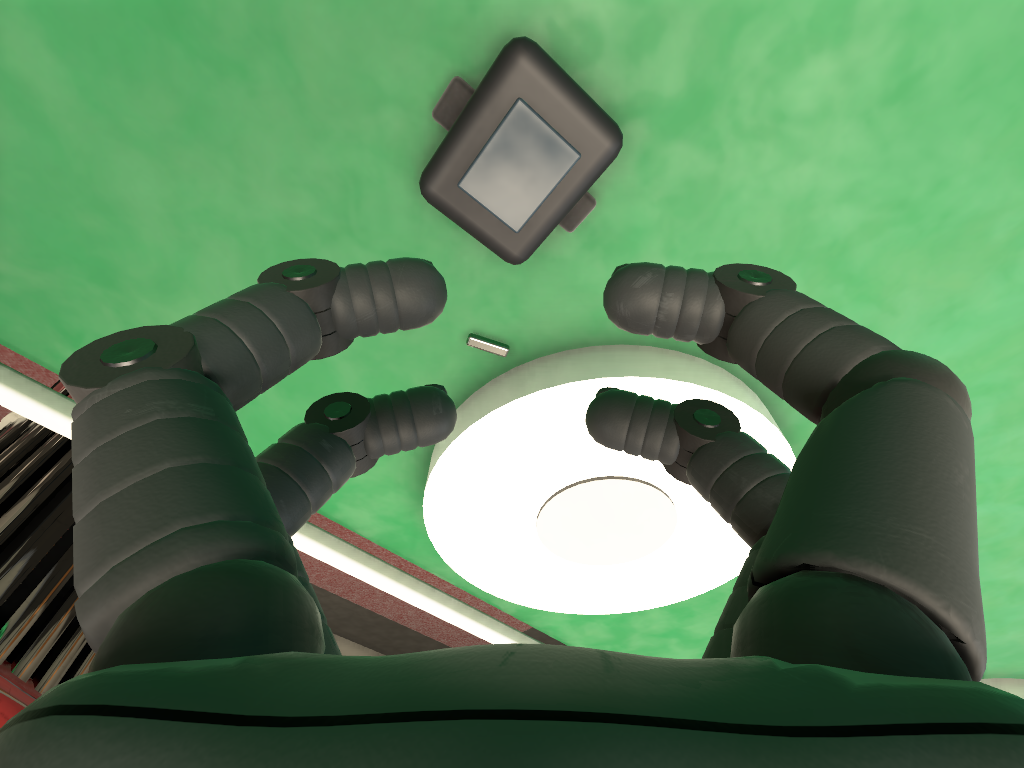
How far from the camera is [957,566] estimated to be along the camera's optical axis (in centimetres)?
4.6

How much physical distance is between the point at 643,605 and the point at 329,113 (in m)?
0.448

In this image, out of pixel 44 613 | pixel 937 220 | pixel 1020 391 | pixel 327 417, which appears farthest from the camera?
pixel 44 613

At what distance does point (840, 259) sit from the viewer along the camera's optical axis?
0.906 ft

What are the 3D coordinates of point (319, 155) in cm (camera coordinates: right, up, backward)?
(-9.9, 11.7, -24.7)

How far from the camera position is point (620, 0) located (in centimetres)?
20.7

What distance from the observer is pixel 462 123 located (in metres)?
0.220

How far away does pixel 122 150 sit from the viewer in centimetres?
24.7

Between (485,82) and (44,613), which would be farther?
(44,613)

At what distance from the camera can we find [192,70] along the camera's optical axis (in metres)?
0.226

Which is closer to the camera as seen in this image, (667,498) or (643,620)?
(667,498)

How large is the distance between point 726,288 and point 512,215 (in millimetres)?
163

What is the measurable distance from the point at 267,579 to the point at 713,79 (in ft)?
0.876

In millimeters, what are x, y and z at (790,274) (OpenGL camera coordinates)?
(163, 64, -282)

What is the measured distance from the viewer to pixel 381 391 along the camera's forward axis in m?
0.340

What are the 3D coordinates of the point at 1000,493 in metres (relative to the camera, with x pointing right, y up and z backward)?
(0.400, -0.090, -0.395)

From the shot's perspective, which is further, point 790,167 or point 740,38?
point 790,167

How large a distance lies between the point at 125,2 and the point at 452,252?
0.176 metres

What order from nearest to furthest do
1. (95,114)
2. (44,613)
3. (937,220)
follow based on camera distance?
1. (95,114)
2. (937,220)
3. (44,613)

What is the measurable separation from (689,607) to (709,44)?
0.500m

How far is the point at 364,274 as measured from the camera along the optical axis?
10.0 cm

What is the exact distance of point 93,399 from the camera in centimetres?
6.5

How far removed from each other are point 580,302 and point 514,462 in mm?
117
